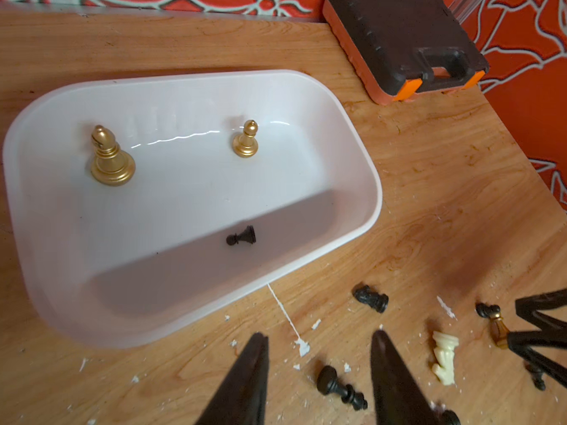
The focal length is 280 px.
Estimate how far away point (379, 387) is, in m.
0.083
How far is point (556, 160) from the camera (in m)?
0.576
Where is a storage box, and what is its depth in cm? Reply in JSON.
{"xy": [363, 167], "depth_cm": 27.2}
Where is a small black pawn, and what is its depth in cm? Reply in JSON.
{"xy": [241, 236], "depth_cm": 24.8}
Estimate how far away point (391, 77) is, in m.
0.378
